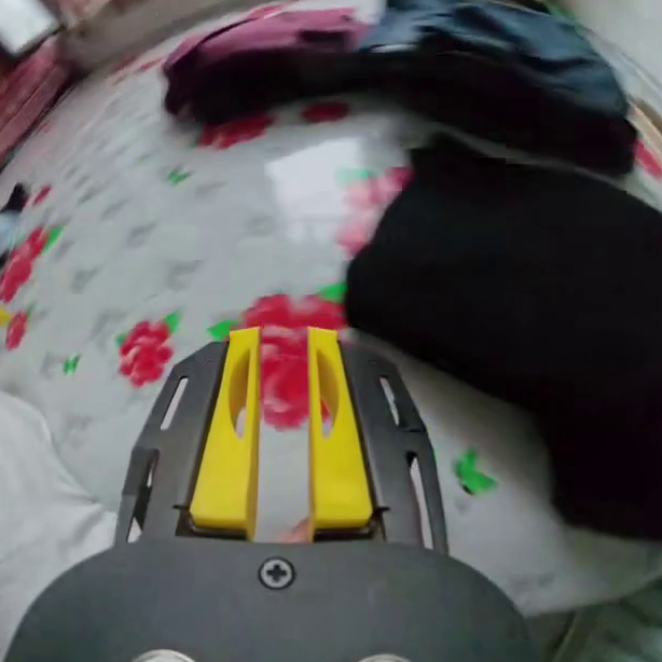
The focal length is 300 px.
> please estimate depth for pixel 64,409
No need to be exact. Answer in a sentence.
The distance from the camera to pixel 64,409 is 0.32 m.
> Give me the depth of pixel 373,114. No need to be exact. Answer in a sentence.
The camera sees pixel 373,114 at a depth of 0.49 m.
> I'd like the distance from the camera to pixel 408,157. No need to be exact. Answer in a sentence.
The camera depth at pixel 408,157 is 0.43 m.
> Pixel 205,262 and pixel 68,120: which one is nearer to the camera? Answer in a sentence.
When pixel 205,262 and pixel 68,120 are compared by distance to the camera, the closer is pixel 205,262.
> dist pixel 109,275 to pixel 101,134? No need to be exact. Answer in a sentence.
Between pixel 109,275 and pixel 101,134, the distance is 0.71 m.
